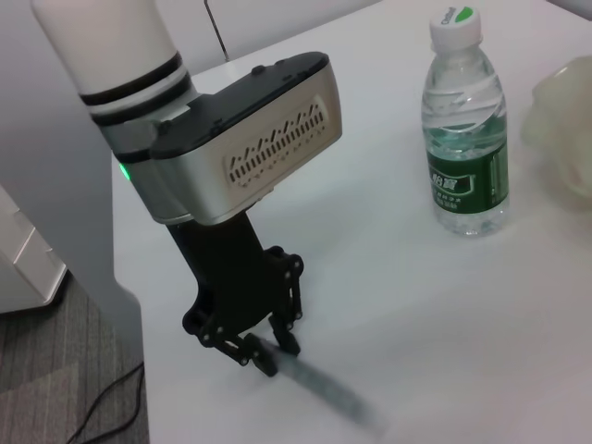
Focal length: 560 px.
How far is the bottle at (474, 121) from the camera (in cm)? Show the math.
Actual size ≈ 5.8 cm
Opposite edges: (422, 123), (506, 120)
Apparent size = √((506 - 422)² + (123 - 120)²) = 84 px
Depth = focal length · actual size / apparent size = 560 · 5.8 / 84 = 38.7 cm
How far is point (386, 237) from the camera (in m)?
0.492
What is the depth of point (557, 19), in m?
0.686
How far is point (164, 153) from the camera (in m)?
0.272
